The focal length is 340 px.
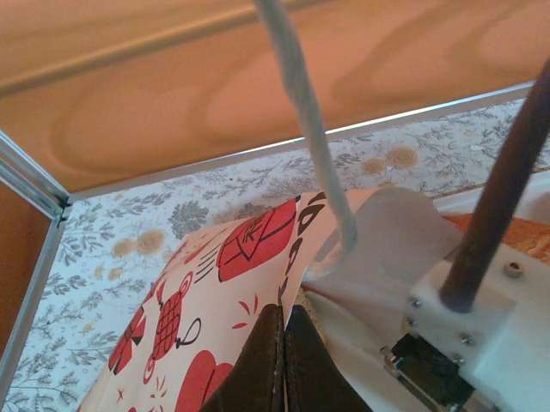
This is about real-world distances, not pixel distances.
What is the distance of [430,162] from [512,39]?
0.209m

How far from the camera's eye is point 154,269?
1.397 ft

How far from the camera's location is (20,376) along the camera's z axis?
376 mm

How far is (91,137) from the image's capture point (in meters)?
0.501

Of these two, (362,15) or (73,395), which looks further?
(362,15)

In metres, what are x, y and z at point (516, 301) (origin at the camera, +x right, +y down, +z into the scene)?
(0.076, 0.030, 0.104)

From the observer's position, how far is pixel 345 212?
10.8cm

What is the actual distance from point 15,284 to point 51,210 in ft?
0.436

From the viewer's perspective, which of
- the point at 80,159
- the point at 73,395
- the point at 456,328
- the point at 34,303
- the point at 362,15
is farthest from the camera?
the point at 80,159

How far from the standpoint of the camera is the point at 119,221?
0.489 meters

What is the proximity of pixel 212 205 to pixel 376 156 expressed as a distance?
236 mm

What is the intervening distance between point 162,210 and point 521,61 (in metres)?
0.558

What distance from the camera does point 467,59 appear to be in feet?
1.530

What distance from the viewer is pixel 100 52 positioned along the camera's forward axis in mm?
406

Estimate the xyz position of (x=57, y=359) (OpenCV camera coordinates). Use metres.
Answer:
(-0.250, 0.176, 0.379)

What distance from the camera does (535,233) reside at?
1.016ft

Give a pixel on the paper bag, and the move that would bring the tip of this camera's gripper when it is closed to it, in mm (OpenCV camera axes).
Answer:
[232, 283], offset (-20, 1, 51)

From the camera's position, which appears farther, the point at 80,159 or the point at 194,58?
the point at 80,159
